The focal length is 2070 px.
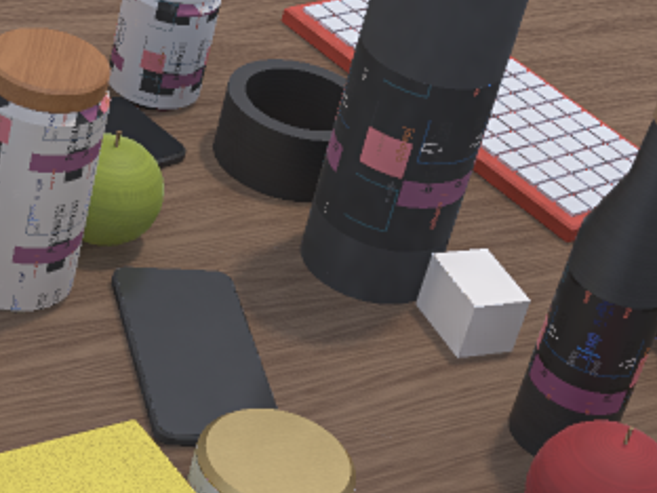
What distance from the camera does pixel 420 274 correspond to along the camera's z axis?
4.150ft

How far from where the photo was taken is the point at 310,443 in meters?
1.08

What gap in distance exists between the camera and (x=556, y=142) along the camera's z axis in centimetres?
145.1

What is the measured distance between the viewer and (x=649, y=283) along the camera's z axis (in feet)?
3.63

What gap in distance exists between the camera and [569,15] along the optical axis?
166.1cm

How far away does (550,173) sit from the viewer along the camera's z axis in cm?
141.2

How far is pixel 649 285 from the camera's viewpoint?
1.11 metres
